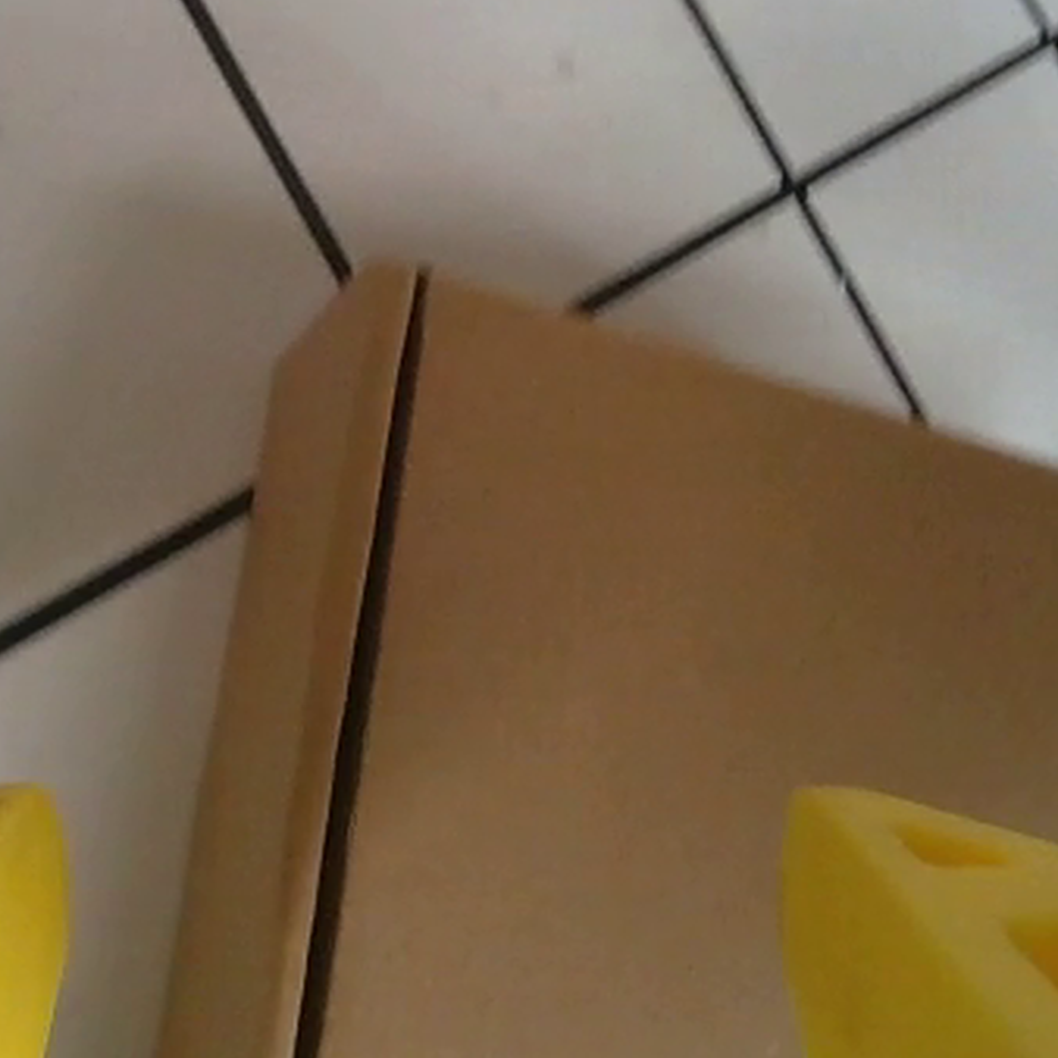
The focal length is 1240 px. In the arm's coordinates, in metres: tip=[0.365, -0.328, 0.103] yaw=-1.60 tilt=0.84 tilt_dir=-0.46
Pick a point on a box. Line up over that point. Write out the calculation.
Box: at (590, 590)
Spot straight below the gripper: (134, 803)
Offset right in the image: about 0.043 m
Offset up in the image: about 0.026 m
Image right, in the arm's axes = (cos(yaw), sin(yaw)) = (cos(-1.60), sin(-1.60)) = (-0.029, -1.000)
Image up, in the arm's axes = (-sin(yaw), cos(yaw)) = (1.000, -0.029)
Move = offset right * image right + offset up * image up = 0.043 * (-0.029, -1.000) + 0.026 * (1.000, -0.029) = (0.025, -0.044) m
Goal = tip + move = (0.365, -0.328) + (0.025, -0.044) = (0.390, -0.372) m
Distance to move = sqrt(0.025^2 + (-0.044)^2) = 0.051 m
Already lined up (within 0.02 m)? 0.051 >= 0.02, so no
